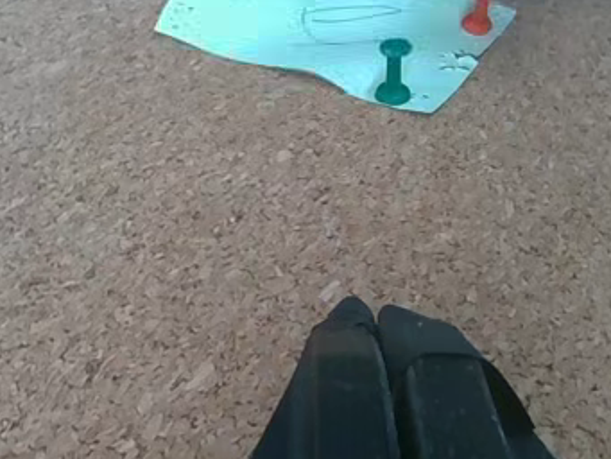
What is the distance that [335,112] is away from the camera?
151 mm

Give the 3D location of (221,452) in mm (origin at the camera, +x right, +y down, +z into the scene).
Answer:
(-12, 31, 96)

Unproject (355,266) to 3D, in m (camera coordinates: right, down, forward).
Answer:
(0.009, 0.006, 0.120)

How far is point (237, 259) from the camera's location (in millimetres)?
122

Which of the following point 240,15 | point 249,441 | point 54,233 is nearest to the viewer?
point 249,441

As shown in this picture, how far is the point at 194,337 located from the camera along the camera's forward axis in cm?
11.0

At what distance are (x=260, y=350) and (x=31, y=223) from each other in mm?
52

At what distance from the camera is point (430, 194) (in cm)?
13.2

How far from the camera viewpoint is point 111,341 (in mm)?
110

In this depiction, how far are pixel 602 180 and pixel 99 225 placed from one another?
0.309 feet

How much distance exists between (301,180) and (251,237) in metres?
0.018

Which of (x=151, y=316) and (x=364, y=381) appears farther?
(x=151, y=316)

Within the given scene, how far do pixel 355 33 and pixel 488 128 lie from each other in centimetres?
4.6

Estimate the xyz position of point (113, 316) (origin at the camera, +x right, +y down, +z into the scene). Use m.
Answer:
(-0.031, 0.014, 0.114)

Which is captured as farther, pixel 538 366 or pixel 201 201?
pixel 201 201

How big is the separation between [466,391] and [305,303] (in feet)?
0.144

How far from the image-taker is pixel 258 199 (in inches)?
5.22

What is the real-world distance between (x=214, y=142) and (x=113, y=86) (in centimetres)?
3.3

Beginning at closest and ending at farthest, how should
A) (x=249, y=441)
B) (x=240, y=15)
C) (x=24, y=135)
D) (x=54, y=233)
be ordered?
(x=249, y=441)
(x=54, y=233)
(x=24, y=135)
(x=240, y=15)

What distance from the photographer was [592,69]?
16.0 cm

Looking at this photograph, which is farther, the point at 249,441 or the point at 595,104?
the point at 595,104

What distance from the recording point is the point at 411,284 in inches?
4.59

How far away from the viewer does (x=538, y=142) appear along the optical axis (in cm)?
14.2
